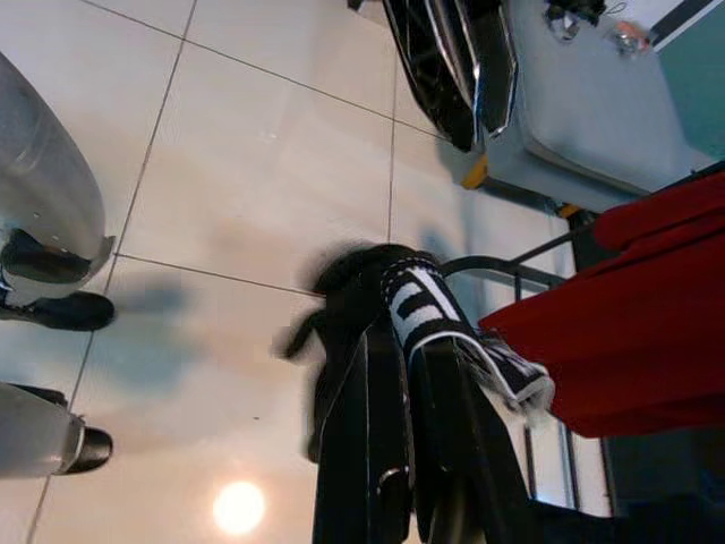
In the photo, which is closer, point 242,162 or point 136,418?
point 136,418

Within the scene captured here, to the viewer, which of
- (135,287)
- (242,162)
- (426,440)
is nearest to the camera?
(426,440)

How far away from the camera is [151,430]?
2.316 feet

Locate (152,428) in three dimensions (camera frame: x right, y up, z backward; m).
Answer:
(-0.329, -0.259, -0.707)

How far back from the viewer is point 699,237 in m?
0.58

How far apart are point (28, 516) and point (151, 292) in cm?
35.0

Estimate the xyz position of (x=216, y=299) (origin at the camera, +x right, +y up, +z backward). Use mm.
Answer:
(-265, -65, -829)

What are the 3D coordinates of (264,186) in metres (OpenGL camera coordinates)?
(-0.204, 0.163, -0.954)

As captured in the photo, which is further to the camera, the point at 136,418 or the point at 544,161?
the point at 544,161

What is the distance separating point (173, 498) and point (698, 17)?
1581mm

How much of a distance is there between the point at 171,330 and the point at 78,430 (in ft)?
0.81

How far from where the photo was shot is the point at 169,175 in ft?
2.91

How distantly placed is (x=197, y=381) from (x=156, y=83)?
24.65 inches

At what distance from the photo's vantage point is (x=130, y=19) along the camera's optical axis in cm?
98.6

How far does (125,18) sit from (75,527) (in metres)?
0.97

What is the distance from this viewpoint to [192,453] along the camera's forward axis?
0.72m

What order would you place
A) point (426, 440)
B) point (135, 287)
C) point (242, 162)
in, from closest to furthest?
point (426, 440), point (135, 287), point (242, 162)

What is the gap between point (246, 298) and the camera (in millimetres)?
852

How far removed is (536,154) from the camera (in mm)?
953

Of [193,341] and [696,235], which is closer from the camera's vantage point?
[696,235]

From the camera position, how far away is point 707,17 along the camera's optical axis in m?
1.15

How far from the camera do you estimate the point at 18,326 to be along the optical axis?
67.8 centimetres

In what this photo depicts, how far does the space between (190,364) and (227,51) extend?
72.0 centimetres
